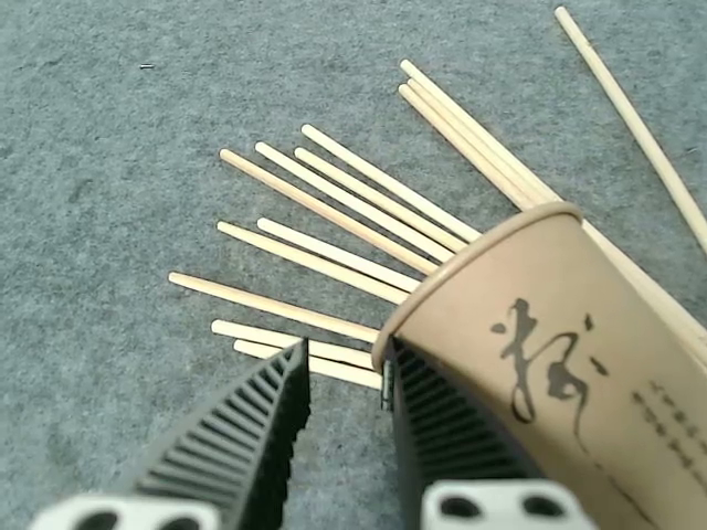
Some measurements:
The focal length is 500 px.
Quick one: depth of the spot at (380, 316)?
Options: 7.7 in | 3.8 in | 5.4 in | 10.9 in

7.7 in

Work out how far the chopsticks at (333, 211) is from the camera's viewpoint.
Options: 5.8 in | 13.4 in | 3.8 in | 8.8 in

8.8 in

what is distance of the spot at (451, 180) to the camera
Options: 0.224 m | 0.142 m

0.224 m

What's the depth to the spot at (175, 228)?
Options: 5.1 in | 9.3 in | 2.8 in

9.3 in

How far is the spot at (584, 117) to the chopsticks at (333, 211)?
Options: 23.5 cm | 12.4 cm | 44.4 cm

12.4 cm

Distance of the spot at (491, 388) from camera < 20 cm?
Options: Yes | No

Yes

